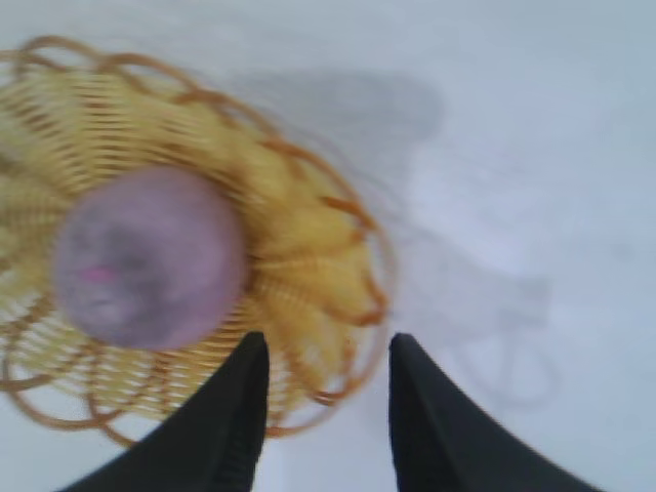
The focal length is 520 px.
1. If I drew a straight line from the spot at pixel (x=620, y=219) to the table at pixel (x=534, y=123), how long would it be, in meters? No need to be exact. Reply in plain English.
That's roughly 0.05 m.
